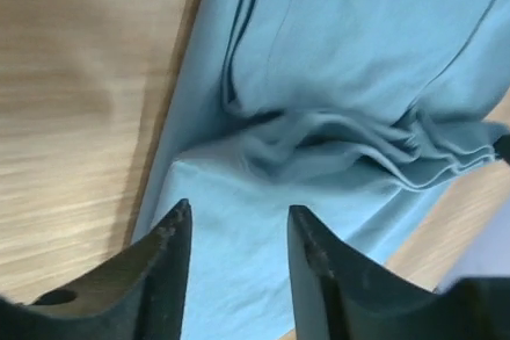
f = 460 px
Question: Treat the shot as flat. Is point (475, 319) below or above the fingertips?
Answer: below

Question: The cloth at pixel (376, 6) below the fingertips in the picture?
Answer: no

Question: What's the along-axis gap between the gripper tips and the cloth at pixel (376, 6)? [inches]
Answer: 3.1 in

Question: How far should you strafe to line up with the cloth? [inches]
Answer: right by 2.1 in

